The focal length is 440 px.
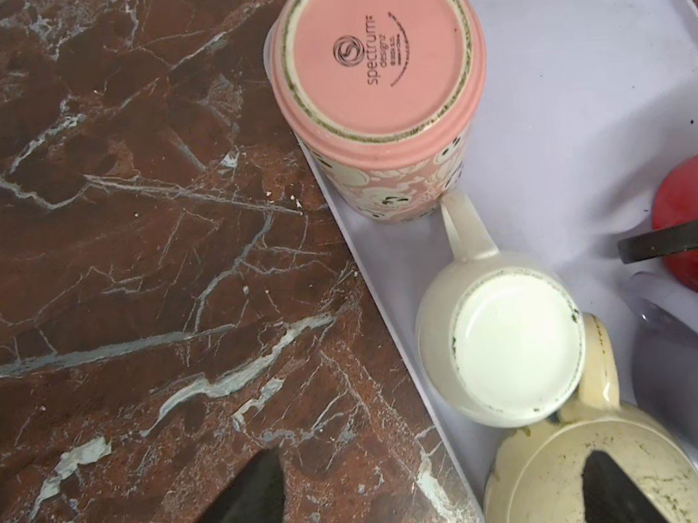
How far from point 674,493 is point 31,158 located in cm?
39.9

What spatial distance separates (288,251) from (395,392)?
10.5 cm

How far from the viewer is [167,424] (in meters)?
0.29

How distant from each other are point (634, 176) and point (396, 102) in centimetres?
18.6

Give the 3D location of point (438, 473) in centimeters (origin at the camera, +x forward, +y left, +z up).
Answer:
(26.1, -5.5, -11.7)

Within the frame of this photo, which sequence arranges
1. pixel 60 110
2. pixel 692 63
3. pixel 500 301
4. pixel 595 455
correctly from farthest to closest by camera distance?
pixel 60 110 → pixel 692 63 → pixel 500 301 → pixel 595 455

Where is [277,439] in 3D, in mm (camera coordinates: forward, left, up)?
(281, 38, -98)

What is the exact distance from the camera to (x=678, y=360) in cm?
19.7

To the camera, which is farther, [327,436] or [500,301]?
[327,436]

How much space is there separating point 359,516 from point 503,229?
0.18 meters

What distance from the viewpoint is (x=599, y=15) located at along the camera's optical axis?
0.857 ft

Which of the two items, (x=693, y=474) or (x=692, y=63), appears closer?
(x=693, y=474)

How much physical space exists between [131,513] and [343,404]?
0.13 metres

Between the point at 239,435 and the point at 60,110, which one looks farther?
the point at 60,110

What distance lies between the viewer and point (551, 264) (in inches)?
10.08

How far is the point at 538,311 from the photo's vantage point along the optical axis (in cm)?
15.9

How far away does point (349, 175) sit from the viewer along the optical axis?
0.606 feet

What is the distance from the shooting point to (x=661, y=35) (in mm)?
252

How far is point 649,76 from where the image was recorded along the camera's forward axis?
0.25 metres

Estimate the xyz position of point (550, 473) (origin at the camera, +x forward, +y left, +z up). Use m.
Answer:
(0.176, -0.085, -0.083)

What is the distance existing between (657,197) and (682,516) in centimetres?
17.2

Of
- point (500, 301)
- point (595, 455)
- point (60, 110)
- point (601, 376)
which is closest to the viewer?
point (595, 455)

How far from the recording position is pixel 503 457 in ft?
0.67
